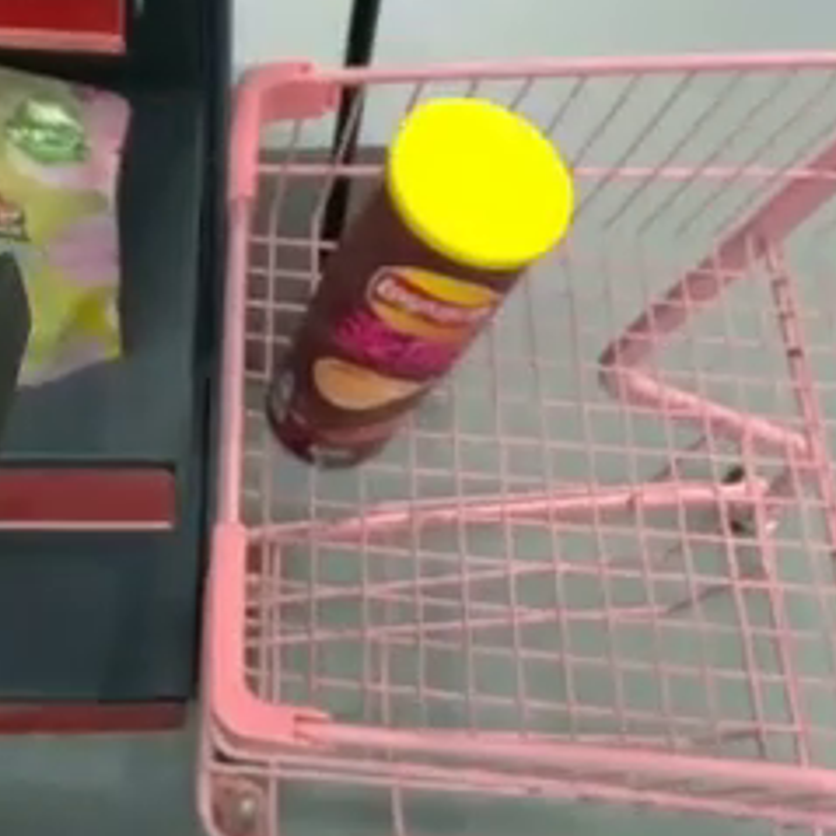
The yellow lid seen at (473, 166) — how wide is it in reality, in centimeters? ~6.7 centimeters
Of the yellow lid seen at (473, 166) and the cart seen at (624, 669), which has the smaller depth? the yellow lid
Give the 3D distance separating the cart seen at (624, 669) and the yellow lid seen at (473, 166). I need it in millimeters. ~843 millimeters
